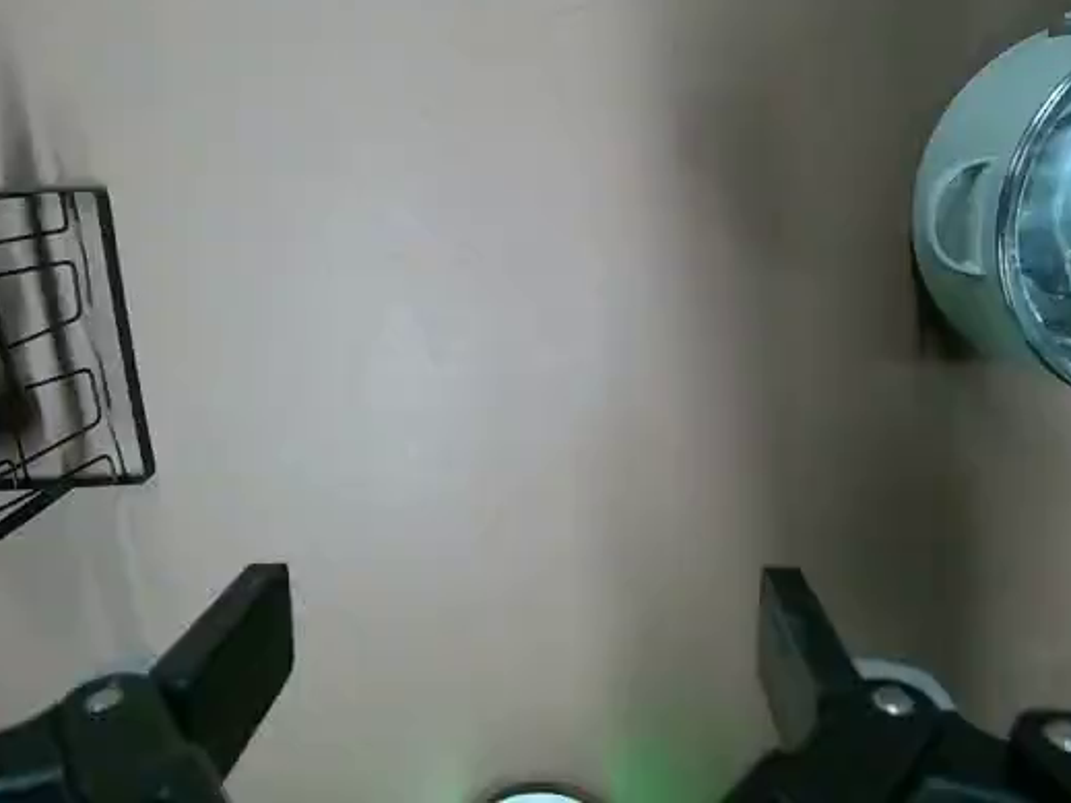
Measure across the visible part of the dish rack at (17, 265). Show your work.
Actual size ≈ 24.3 cm
Edge pixels: (31, 190), (31, 519)
Size in pixels = 519 - 190 = 329 px
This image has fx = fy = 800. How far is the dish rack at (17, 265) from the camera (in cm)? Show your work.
Depth = focal length · actual size / size in pixels = 800 · 24.3 / 329 = 59.1 cm
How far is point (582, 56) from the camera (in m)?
0.57
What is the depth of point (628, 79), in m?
0.57
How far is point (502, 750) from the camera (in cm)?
68.6
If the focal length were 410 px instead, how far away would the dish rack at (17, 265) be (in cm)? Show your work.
Depth = focal length · actual size / size in pixels = 410 · 24.3 / 329 = 30.3 cm
